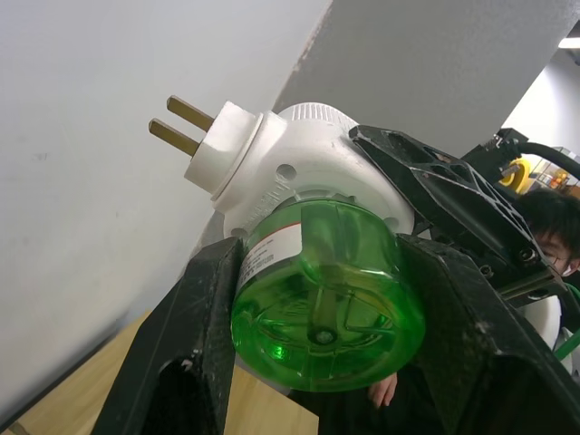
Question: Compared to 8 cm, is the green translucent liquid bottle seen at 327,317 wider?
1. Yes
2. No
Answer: 2. No

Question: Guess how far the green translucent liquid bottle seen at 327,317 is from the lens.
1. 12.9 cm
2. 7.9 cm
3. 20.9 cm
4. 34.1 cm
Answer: 2. 7.9 cm

